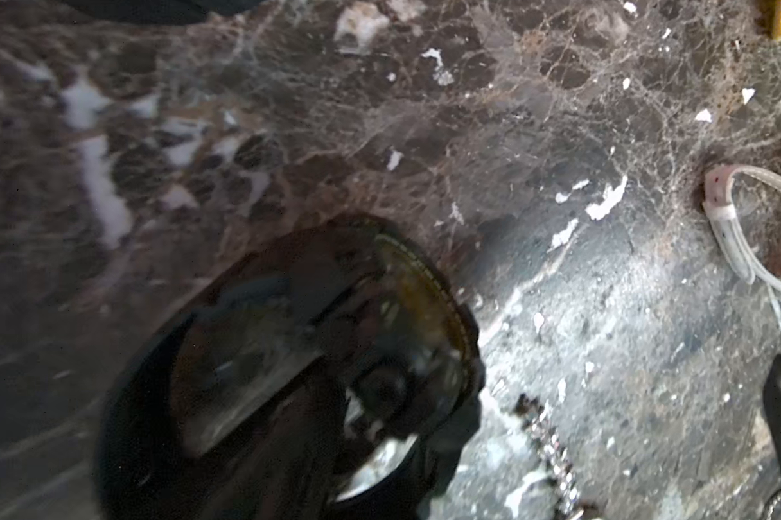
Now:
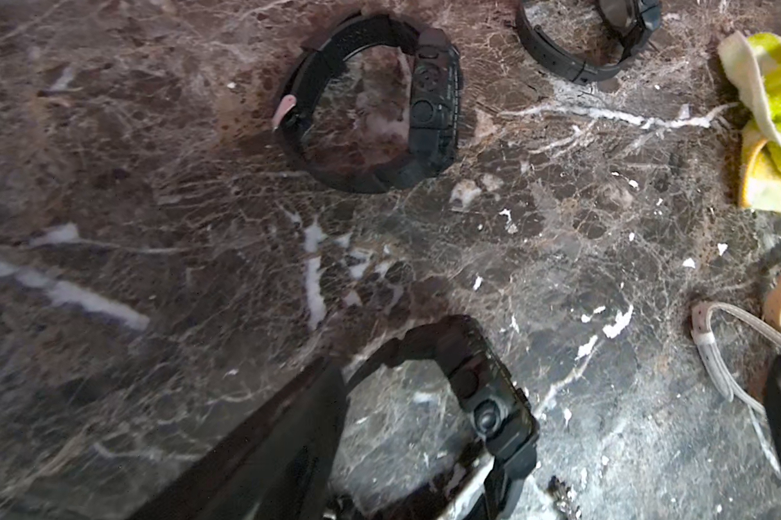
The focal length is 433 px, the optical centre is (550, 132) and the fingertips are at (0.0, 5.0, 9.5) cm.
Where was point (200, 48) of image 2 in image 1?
out of view
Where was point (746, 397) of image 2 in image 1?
[766, 275]
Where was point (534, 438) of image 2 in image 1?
[475, 390]
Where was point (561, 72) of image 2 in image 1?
out of view
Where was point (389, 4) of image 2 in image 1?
out of view
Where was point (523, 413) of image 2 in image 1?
[452, 364]
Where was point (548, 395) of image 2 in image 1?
[511, 300]
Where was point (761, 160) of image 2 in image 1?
out of view
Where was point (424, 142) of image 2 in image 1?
out of view
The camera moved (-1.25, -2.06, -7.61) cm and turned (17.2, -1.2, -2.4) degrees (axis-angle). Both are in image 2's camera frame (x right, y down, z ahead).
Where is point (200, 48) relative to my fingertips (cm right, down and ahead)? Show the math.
In image 1: out of view, so can't triangulate
Depth ~ 18.5 cm
Right of the camera ~ -15.0 cm
Down from the camera ~ -3.4 cm
From the fingertips = (right, down, depth) - fingertips = (-15.0, -3.4, 18.5) - (0.0, 5.0, 9.5) = (-15.0, -8.4, 9.0) cm
Between the fingers? no
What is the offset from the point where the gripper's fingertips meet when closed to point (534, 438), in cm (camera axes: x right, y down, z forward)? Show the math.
In image 1: (475, 390)
Lens distortion: small
Corrected for the turn = (475, 390) rotated by (-17.2, 1.2, 2.4) degrees = (448, 606)
Parallax in y = 606 - 438 = 168 px
Pixels from centre = 606 - 132 = 474 px
Depth = (focal length * move down - pixels from centre * move ahead) / parallax = (433 * (-2.06) - 474 * (-7.61)) / 168 = (-891.98 - (-3607.14)) / 168 = 2715.16 / 168 = 16.2 cm
Right of the camera ~ -0.6 cm
Down from the camera ~ 10.7 cm
From the fingertips = (right, down, depth) - fingertips = (-0.6, 10.7, 16.2) - (0.0, 5.0, 9.5) = (-0.6, 5.7, 6.7) cm
Between the fingers? no
